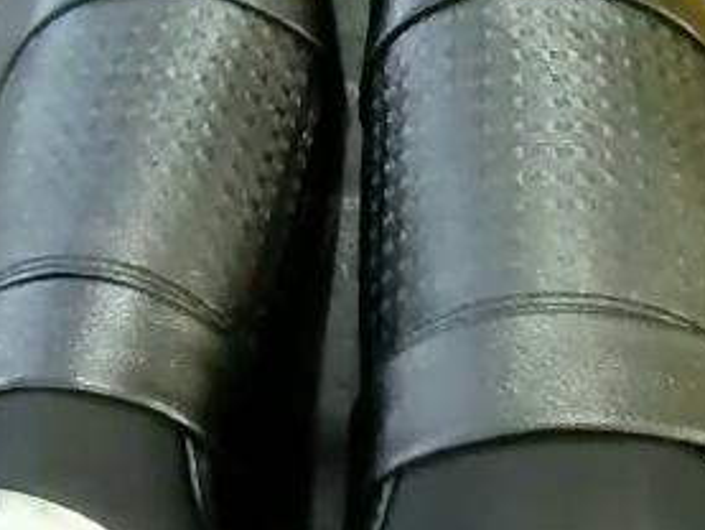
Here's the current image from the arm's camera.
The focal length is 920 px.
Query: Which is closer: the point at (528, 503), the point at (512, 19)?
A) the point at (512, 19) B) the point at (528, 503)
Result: B) the point at (528, 503)
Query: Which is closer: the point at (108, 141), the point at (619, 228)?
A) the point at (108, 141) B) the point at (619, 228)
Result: B) the point at (619, 228)
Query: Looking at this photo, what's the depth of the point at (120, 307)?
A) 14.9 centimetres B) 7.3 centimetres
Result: A) 14.9 centimetres
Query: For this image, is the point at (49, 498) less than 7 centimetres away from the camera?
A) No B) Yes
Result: A) No
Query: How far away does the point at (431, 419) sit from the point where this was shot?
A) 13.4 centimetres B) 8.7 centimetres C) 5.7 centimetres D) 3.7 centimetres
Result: A) 13.4 centimetres
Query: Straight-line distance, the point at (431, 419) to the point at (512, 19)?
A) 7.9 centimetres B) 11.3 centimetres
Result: A) 7.9 centimetres
